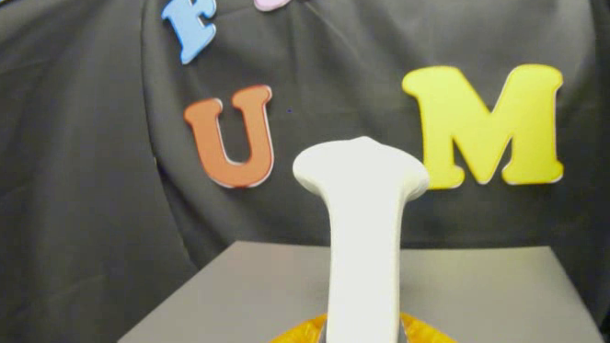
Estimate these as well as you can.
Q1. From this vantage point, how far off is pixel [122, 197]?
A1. About 73.7cm.

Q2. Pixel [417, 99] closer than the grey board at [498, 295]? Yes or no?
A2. No.

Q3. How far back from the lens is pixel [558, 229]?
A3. Its depth is about 51.9cm.

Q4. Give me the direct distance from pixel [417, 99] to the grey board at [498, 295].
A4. Straight line: 48.0cm.

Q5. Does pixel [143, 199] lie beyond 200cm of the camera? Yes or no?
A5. No.

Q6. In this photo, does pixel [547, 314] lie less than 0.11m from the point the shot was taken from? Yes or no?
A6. No.

